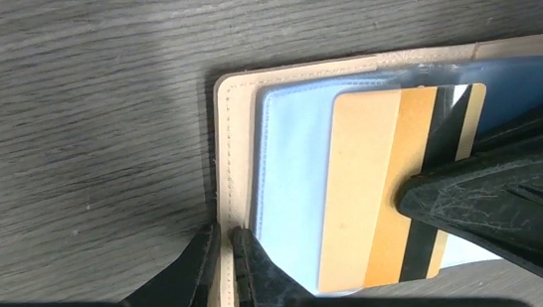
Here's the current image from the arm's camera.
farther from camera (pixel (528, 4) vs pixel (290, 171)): Pixel (528, 4)
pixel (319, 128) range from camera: 14.6 cm
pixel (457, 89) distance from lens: 16.2 cm
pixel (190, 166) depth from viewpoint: 13.5 cm
